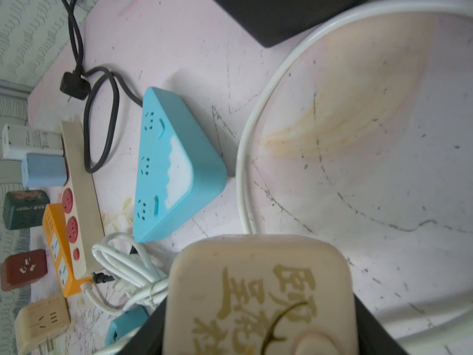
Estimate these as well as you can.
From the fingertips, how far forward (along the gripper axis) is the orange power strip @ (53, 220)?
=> 8 in
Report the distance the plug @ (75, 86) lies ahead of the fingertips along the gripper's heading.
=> 12 in
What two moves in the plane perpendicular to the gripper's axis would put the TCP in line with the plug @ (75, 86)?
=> 12 in to the left; 2 in up
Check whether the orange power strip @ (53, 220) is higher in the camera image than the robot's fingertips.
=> yes
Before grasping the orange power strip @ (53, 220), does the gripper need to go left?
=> yes
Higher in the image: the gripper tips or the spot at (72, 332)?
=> the gripper tips
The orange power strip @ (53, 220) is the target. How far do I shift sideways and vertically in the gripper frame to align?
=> 14 in to the left; 6 in down
